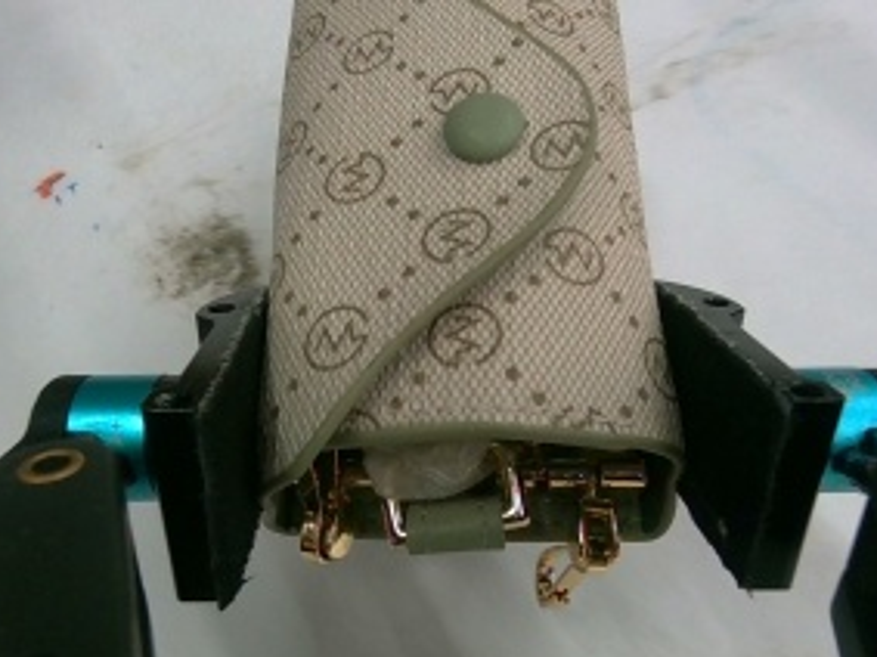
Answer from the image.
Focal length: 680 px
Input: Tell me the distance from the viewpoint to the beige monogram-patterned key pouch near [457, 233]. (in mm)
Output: Around 87 millimeters
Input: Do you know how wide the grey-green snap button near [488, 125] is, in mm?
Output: Around 11 millimeters
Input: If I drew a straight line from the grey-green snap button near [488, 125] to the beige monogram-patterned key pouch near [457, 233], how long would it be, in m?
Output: Around 0.016 meters
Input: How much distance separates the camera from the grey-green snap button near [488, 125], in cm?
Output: Around 9.0 centimeters
